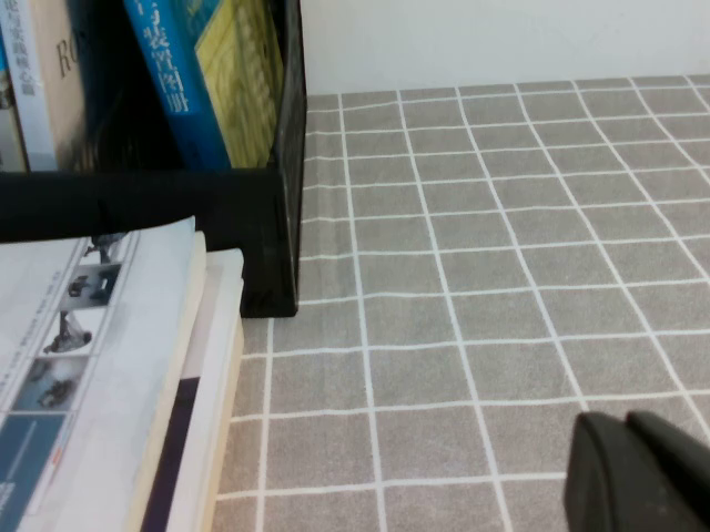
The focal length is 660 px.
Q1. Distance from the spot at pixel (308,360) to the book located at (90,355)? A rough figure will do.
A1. About 110 mm

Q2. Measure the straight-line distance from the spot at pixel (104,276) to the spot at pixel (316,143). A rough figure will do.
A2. About 255 mm

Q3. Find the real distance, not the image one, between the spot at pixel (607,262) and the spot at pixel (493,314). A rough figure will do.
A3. About 84 mm

